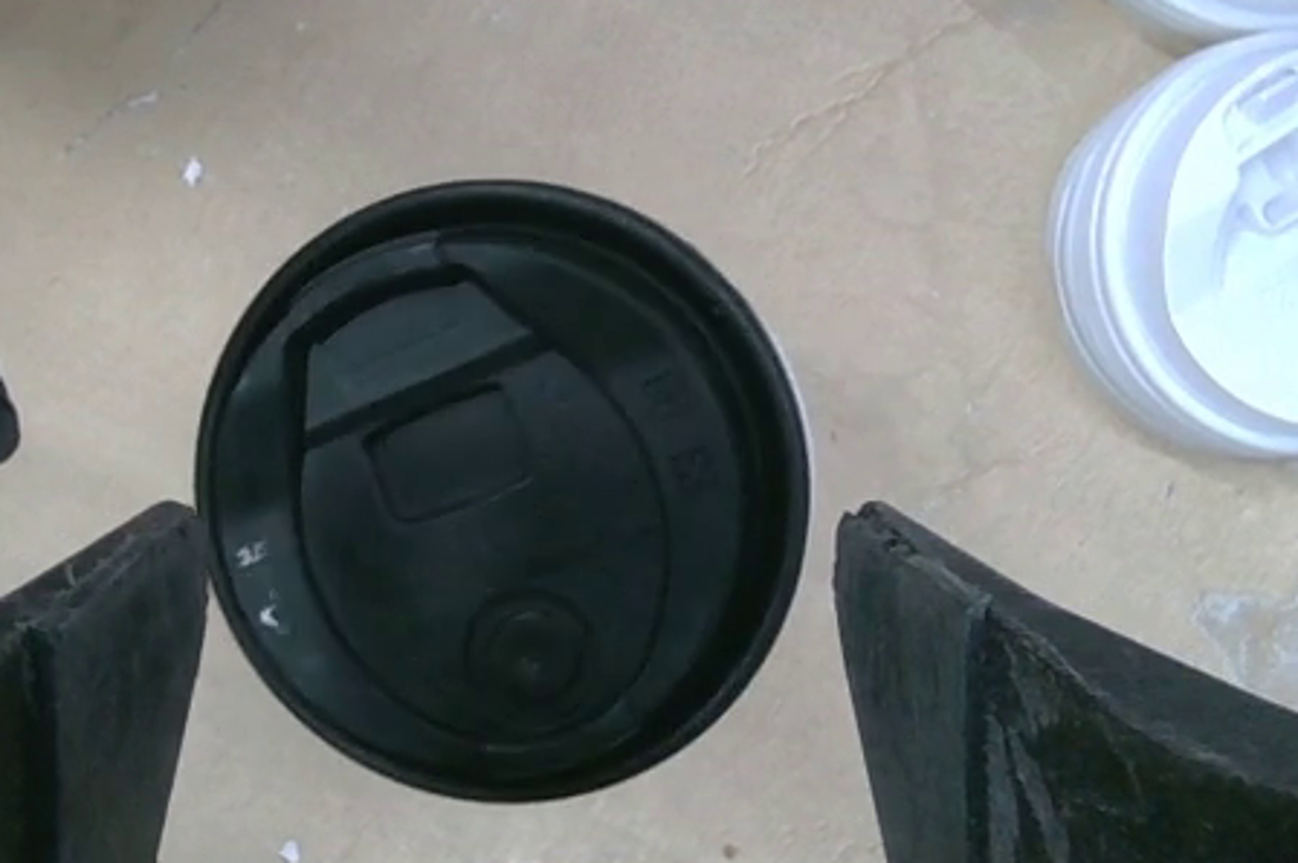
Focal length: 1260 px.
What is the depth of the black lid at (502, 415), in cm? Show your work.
True size ≈ 8.0 cm
Endpoints: (502, 183), (502, 797)
Size in the image = 797 - 183 = 614 px
Distance = focal length × true size / size in the image = 1260 × 8.0 / 614 = 16.4 cm
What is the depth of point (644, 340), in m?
0.16
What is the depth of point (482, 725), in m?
0.17
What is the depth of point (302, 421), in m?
0.17
